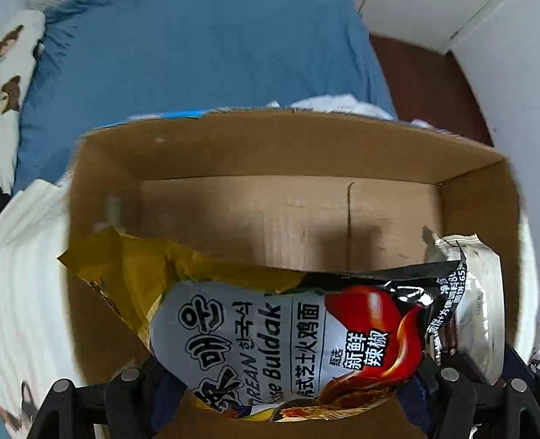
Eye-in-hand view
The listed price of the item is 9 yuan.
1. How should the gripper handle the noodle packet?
It should hold the packet gently but securely, as squeezing too hard could crush the contents or tear the wrapper.
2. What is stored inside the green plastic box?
The box is not green plastic; it is brown cardboard, and a silvery package is visible at its right side.
3. Can you measure the spot at pixel x=469, y=91 to the packet at x=282, y=339? Answer in a sentence.
The spot at pixel x=469, y=91 and the packet at x=282, y=339 are 2.243 m apart.
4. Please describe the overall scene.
A gripper with dark jaws holds a colourful, shiny packet printed with Korean, Chinese and English text above an open brown cardboard box. A silvery package is visible on the right side. Blue fabric lies behind the box, and white fabric is visible to the left.
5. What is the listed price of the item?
The listed price of the item is 9 yuan.
